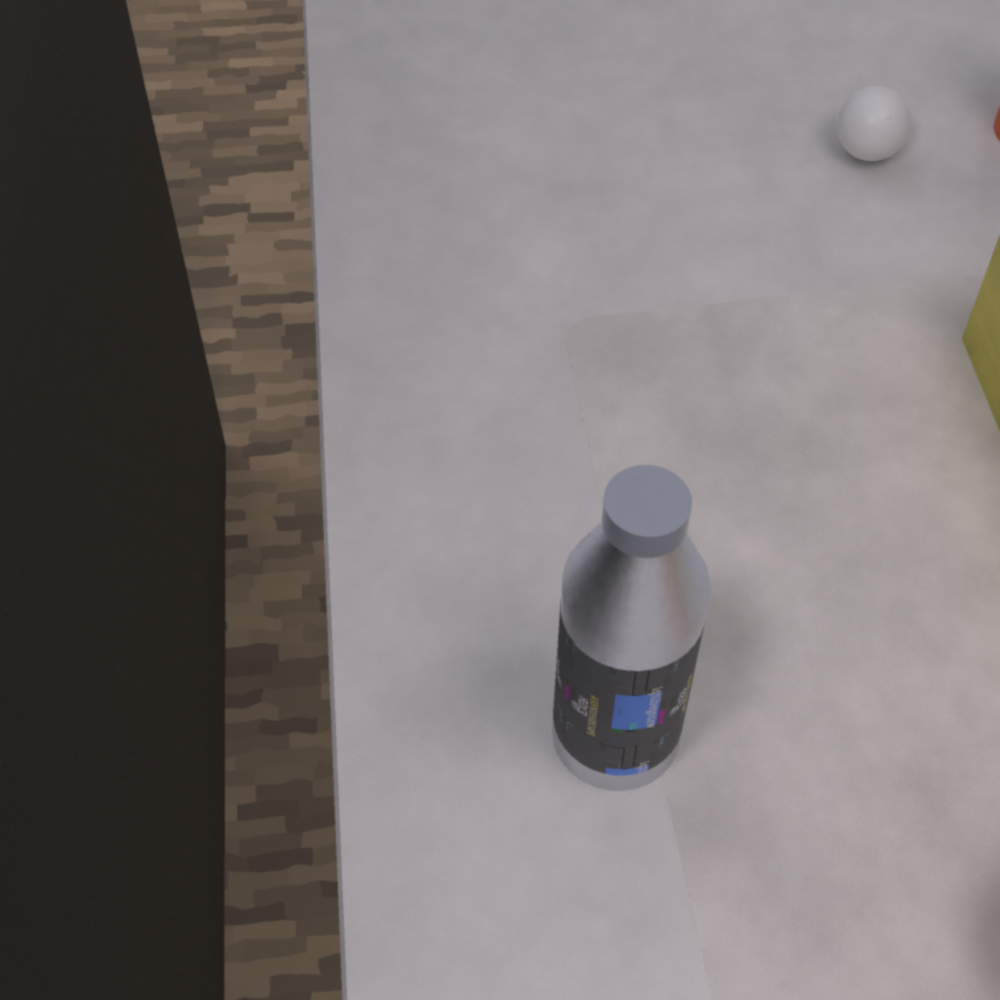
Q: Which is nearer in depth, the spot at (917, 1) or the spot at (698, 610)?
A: The spot at (698, 610).
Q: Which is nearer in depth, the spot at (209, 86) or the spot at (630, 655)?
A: The spot at (630, 655).
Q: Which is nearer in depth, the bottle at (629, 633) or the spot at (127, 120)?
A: The bottle at (629, 633).
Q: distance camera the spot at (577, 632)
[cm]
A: 58.1 cm.
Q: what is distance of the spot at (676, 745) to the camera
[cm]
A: 66.3 cm.
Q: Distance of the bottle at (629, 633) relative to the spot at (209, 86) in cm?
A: 151.9 cm.
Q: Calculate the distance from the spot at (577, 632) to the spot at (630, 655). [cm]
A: 2.2 cm.
